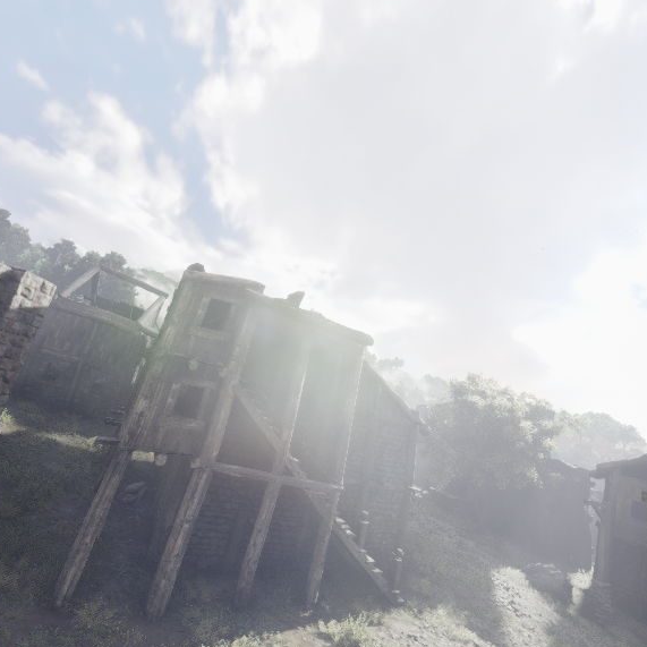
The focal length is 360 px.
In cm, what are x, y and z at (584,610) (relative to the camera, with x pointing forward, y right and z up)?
(1699, 1245, -1373)

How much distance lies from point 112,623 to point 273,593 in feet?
16.4

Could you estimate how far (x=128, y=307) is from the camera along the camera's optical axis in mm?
29355

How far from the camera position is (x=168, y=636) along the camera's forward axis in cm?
927

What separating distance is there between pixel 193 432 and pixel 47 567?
4768 millimetres

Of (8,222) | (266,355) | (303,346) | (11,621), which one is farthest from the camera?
(8,222)

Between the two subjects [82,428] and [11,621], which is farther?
[82,428]

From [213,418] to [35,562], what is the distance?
20.3ft

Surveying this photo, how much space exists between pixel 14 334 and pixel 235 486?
8.36 metres

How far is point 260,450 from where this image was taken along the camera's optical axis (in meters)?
13.8

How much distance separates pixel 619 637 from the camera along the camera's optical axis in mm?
15328

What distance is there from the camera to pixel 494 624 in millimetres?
13474

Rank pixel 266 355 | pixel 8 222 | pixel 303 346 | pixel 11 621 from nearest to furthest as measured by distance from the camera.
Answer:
pixel 11 621, pixel 303 346, pixel 266 355, pixel 8 222

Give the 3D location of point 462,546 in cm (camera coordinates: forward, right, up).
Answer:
(2112, 823, -1322)

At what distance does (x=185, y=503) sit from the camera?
34.4 ft

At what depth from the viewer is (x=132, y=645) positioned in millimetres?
8689

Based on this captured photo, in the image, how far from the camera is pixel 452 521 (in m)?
26.4

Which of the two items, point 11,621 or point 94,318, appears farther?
point 94,318

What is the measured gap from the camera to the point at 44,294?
35.2 ft

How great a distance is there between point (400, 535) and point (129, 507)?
1153cm

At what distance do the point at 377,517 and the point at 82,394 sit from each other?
1799 centimetres

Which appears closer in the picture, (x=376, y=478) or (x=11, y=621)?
(x=11, y=621)

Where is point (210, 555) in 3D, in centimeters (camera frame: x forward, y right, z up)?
(1260, -394, -812)
